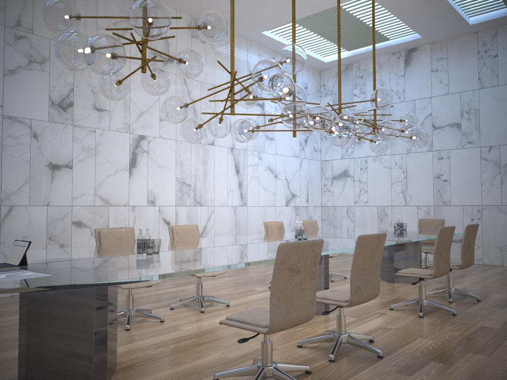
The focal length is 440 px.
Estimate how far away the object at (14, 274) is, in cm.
242.1
